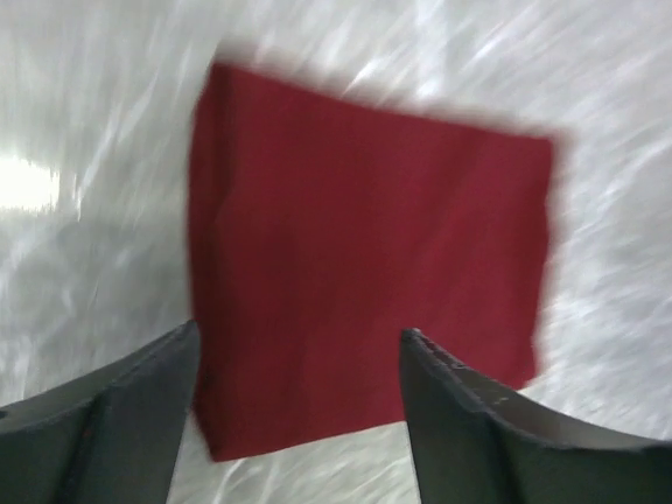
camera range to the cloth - 28 centimetres
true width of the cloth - 20 centimetres
